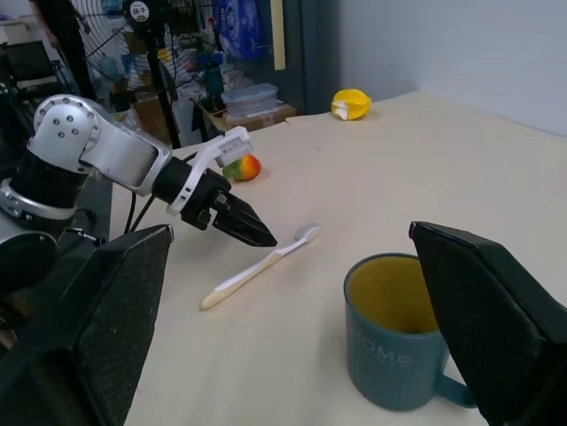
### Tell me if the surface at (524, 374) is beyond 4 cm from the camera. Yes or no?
Yes.

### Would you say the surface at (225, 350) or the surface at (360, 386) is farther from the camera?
The surface at (225, 350).

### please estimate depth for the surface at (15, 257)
30.8 cm.

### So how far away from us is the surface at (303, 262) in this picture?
39.5 cm.

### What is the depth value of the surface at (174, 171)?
33.5 cm.

